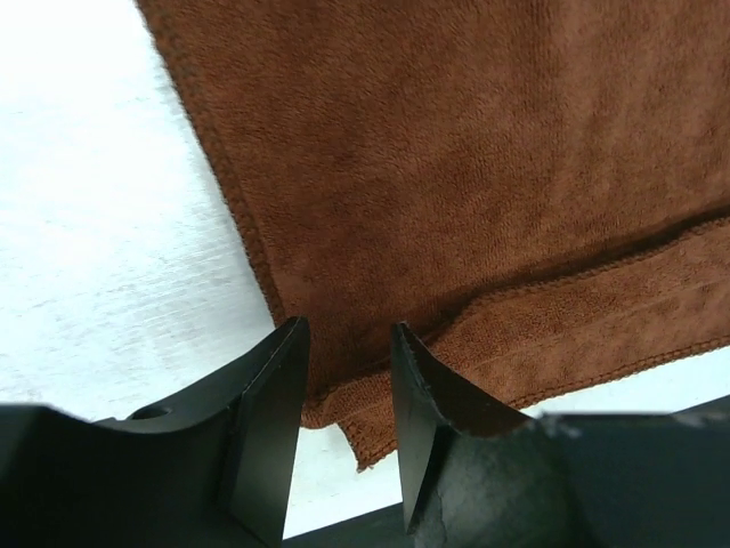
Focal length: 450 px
As for the point at [57, 94] and the point at [660, 178], the farther away is the point at [660, 178].
The point at [694, 433] and the point at [57, 94] are 144 mm apart.
Of the point at [342, 303] and the point at [585, 53], the one sitting further away is the point at [342, 303].
